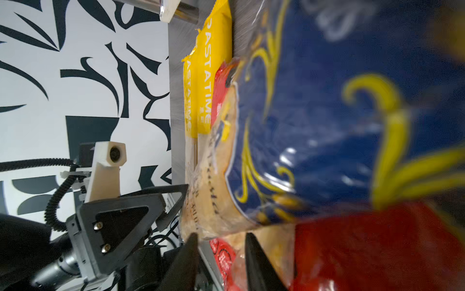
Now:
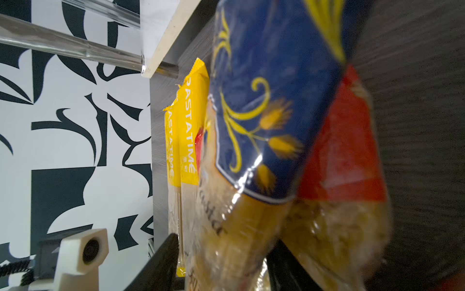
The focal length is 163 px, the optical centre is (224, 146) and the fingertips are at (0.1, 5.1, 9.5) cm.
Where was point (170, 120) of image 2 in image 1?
[189, 71]
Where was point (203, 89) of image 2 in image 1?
[224, 31]
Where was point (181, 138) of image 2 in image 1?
[199, 89]
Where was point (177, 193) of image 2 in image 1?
[194, 144]
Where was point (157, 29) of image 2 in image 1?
out of view
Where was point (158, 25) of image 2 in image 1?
out of view
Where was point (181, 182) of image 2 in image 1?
[197, 133]
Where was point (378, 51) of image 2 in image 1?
out of view
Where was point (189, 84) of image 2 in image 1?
[210, 27]
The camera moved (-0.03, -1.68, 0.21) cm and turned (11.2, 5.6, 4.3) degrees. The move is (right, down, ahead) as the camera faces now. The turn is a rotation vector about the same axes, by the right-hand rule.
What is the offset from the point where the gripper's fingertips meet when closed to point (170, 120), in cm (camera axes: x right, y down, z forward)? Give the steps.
Same point in image 1: (189, 71)
Lens distortion: small, but non-square pixels can throw off triangulation
Depth by eye ~ 29.3 cm
Right of the camera ~ -9.5 cm
Down from the camera ~ -4.4 cm
Offset = (right, down, depth) - fingertips = (-9.5, -4.4, 29.3) - (0.1, 5.1, 9.5) = (-9.6, -9.5, 19.8) cm
Between the fingers? no
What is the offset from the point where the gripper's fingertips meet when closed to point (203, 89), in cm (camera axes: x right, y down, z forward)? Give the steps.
Same point in image 1: (224, 31)
Lens distortion: small, but non-square pixels can throw off triangulation
Depth by eye ~ 21.5 cm
Right of the camera ~ -2.7 cm
Down from the camera ~ -7.1 cm
Offset = (right, down, depth) - fingertips = (-2.7, -7.1, 21.5) - (0.1, 5.1, 9.5) = (-2.8, -12.2, 12.0) cm
Between the fingers? no
